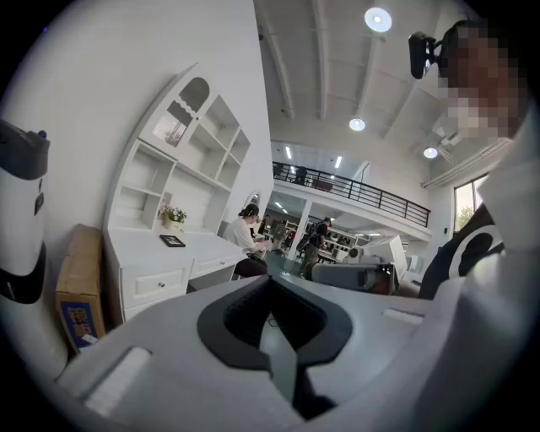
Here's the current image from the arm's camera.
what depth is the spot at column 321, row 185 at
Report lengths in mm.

4999

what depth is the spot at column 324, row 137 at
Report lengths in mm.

4509

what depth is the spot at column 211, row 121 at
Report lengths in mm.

1066

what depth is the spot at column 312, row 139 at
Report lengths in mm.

4638

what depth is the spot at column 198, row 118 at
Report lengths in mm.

714

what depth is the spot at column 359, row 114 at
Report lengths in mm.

3585

